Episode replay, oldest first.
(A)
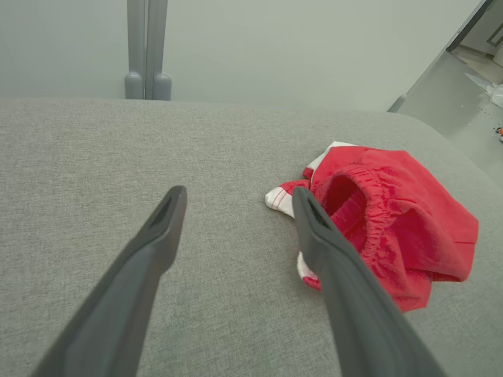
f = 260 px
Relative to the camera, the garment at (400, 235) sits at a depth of 18.5 cm.
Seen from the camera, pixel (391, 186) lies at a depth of 17.2 cm.
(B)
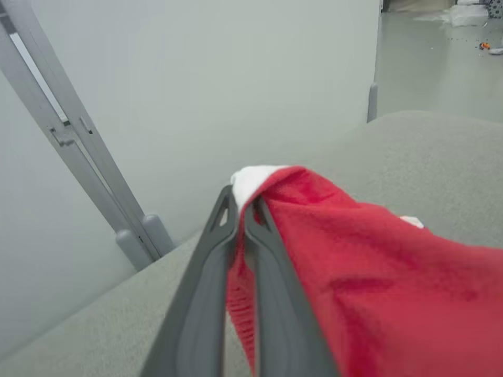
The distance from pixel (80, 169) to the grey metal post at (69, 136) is 6.5 cm.
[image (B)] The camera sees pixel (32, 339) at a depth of 51.2 cm.
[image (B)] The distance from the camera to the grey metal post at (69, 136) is 42.9 cm.
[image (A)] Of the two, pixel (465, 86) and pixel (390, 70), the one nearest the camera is pixel (390, 70).
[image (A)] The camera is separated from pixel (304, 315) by 20.0 cm.
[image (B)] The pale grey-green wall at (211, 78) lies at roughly 56.1 cm from the camera.
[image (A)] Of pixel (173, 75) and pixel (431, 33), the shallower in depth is pixel (173, 75).
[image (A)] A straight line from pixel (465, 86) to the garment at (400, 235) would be 366.9 cm long.
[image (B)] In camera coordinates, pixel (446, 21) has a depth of 287.6 cm.
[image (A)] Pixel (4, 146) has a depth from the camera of 20.4 cm.
